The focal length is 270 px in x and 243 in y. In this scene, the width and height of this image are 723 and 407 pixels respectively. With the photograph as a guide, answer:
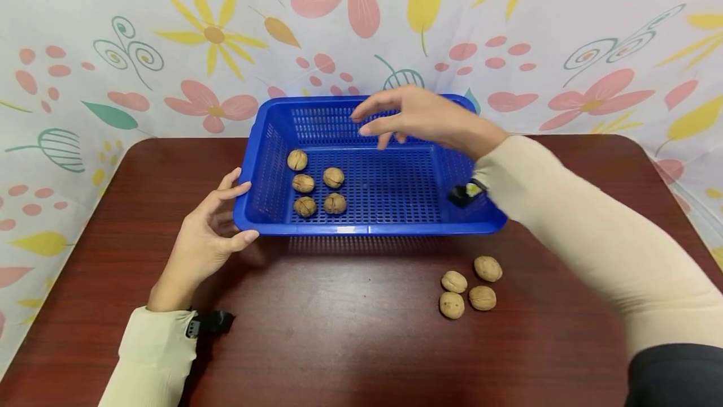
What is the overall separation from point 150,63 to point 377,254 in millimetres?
447

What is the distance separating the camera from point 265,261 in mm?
421

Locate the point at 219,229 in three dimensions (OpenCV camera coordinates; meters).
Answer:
(-0.186, 0.041, 0.379)

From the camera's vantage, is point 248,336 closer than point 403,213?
Yes

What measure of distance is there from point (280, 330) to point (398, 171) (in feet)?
1.119

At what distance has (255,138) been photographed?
1.335 feet

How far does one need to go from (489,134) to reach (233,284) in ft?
1.338

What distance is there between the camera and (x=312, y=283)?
402 mm

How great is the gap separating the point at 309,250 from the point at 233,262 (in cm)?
12.2

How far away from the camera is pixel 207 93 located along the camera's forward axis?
1.404 ft

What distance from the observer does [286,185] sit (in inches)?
18.53

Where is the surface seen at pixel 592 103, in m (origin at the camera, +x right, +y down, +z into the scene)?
(0.394, -0.182, 0.438)

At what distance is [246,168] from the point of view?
0.384m

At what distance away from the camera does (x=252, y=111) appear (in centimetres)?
47.5

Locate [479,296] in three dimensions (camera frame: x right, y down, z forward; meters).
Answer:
(0.171, 0.138, 0.358)

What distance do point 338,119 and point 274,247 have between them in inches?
10.72

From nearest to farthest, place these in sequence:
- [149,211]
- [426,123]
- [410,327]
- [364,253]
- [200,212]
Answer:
[426,123], [200,212], [410,327], [364,253], [149,211]

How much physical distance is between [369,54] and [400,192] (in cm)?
23.6

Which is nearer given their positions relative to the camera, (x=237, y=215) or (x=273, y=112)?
(x=237, y=215)

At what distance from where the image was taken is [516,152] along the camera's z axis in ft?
0.866

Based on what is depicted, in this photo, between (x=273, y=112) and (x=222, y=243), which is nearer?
(x=222, y=243)

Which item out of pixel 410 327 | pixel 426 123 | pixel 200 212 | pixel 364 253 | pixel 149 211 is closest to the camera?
pixel 426 123

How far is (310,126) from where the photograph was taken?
48.8 cm
